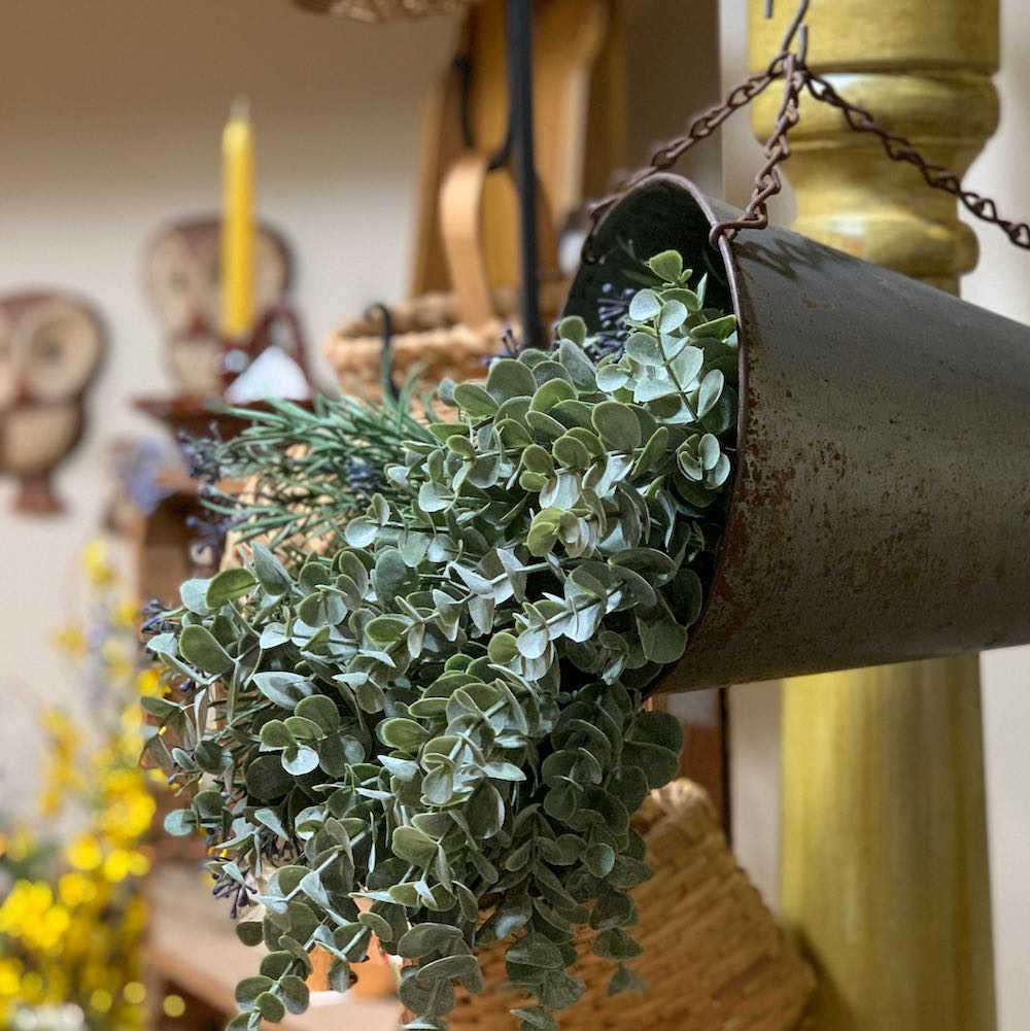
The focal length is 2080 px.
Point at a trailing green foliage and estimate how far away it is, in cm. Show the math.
Location: (305, 468)
Endpoints: (206, 507), (422, 422)
Span in pixels = sqrt((422 - 206)^2 + (507 - 422)^2) = 232 px
True span ≈ 9.7 cm
Depth = focal length * true span / span in pixels = 2080 * 9.7 / 232 = 87.0 cm
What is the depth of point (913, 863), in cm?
94.4
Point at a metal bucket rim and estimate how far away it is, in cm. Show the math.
Location: (735, 304)
Endpoints: (682, 176), (686, 659)
Span in pixels = sqrt((686 - 682)^2 + (659 - 176)^2) = 483 px
True span ≈ 17.7 cm
Depth = focal length * true span / span in pixels = 2080 * 17.7 / 483 = 76.2 cm
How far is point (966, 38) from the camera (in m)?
0.926
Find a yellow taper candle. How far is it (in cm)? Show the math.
Location: (238, 224)
Endpoints: (236, 337), (238, 100)
Span in pixels = sqrt((238 - 236)^2 + (337 - 100)^2) = 237 px
True span ≈ 16.7 cm
Depth = focal length * true span / span in pixels = 2080 * 16.7 / 237 = 146.6 cm
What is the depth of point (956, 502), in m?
0.777
